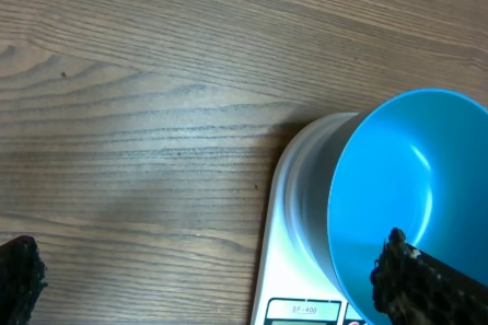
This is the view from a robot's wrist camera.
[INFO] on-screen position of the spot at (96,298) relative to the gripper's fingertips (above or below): below
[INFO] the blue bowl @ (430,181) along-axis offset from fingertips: 7.0 inches
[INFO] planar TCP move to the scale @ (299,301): right 2.6 inches; down 7.0 inches
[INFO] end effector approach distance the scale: 5.0 inches
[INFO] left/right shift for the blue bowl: right 7.1 inches
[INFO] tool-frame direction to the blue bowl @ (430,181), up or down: down
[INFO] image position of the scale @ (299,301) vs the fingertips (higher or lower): lower
